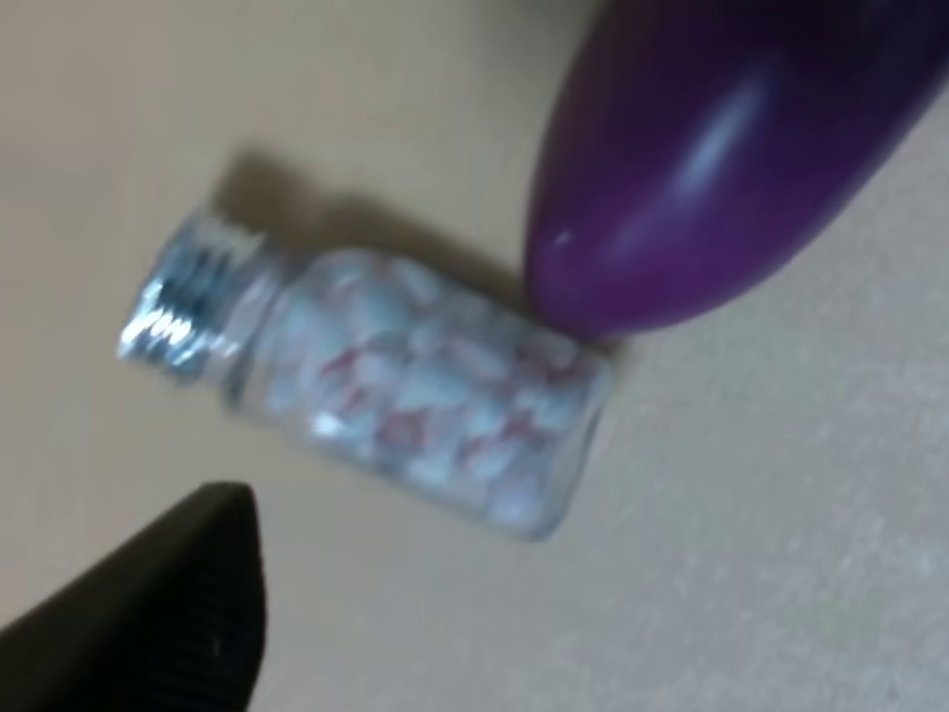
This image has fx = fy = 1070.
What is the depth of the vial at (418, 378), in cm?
19.9
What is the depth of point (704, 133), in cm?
16.2
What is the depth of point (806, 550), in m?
0.235
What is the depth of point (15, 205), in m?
0.215
